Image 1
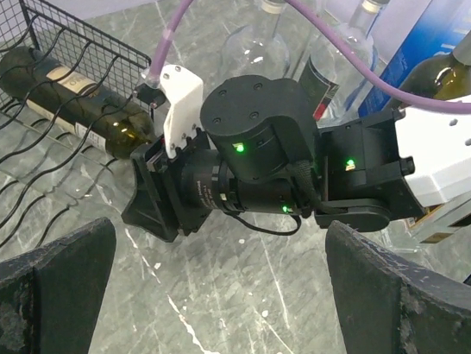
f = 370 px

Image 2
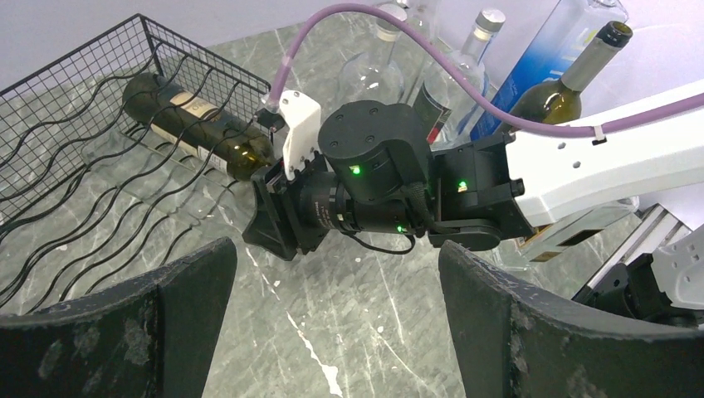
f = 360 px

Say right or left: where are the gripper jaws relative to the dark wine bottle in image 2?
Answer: right
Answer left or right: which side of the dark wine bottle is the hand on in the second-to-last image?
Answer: right
